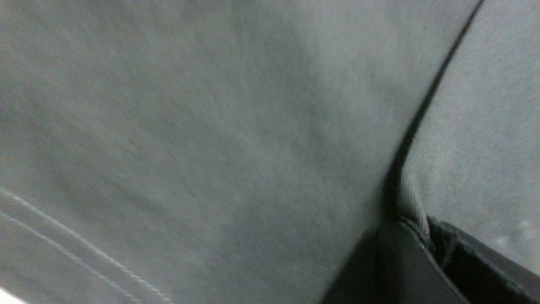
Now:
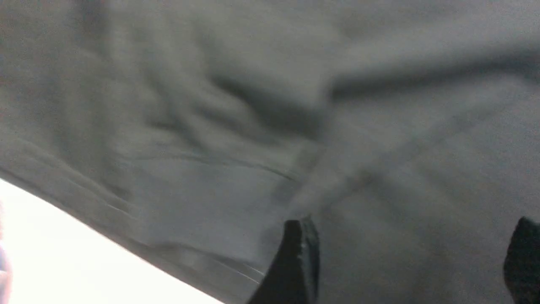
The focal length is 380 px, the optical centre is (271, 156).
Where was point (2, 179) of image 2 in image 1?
out of view
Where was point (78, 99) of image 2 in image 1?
out of view
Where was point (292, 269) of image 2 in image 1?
on the gripper
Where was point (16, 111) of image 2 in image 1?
out of view
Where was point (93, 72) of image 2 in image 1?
out of view
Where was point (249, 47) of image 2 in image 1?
out of view
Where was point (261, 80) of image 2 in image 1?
out of view
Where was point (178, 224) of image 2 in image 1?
out of view
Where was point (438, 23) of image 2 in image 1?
out of view
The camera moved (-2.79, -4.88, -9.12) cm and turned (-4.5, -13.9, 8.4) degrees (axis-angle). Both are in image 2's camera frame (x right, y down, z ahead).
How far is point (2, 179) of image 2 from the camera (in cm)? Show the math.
Match in image 1: out of view, so can't triangulate
Depth: about 23.7 cm
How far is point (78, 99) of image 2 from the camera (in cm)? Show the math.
Match in image 1: out of view, so can't triangulate
Depth: about 22.0 cm
